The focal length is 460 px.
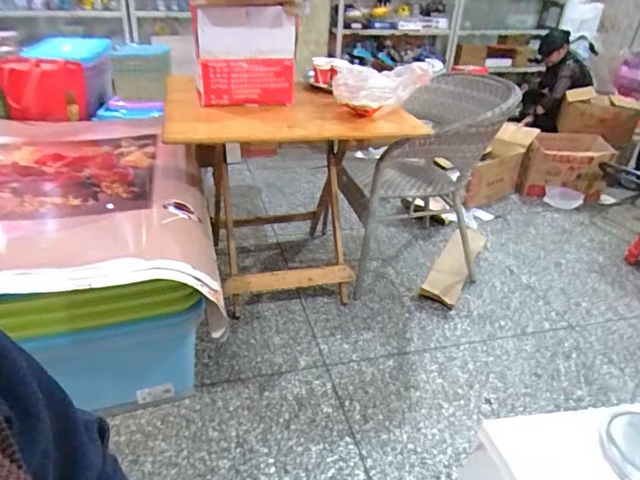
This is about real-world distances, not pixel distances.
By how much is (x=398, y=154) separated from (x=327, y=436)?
2.935ft

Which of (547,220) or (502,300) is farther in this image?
(547,220)

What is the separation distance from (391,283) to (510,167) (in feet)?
3.67

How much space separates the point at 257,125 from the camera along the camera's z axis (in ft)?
4.27

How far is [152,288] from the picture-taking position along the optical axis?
1.06 meters

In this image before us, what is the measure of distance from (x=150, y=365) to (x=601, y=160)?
2439 millimetres

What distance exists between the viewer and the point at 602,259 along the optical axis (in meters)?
2.11

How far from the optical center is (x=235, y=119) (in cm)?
134.3

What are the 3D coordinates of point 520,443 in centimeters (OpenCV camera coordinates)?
(19.5, 19.8, 45.9)

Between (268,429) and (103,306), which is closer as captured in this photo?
(103,306)

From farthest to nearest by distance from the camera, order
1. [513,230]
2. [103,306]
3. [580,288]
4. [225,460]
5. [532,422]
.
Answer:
[513,230] → [580,288] → [225,460] → [103,306] → [532,422]

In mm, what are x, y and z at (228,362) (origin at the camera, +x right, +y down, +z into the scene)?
(-292, 391, 1451)

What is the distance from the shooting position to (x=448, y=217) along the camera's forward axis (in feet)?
7.57

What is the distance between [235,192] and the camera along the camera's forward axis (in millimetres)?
2461

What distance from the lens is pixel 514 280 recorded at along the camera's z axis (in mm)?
1942

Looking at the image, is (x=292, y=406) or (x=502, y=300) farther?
(x=502, y=300)

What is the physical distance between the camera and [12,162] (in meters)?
1.38

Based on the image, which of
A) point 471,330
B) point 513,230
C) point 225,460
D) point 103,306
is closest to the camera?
point 103,306

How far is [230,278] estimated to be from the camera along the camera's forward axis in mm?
1565

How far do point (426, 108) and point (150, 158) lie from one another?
125.3cm

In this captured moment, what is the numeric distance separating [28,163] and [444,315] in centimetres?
149.1

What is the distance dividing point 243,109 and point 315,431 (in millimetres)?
969

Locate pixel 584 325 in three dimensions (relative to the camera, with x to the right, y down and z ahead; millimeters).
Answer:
(954, 309, 1713)
